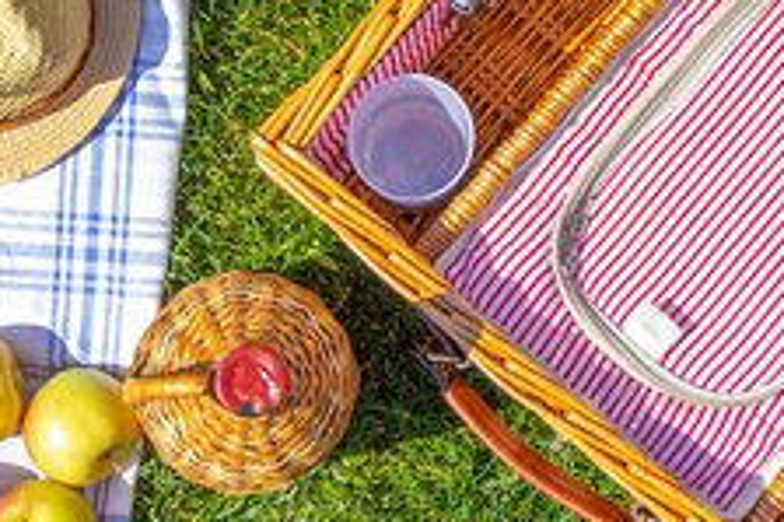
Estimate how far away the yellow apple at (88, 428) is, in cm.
266.6
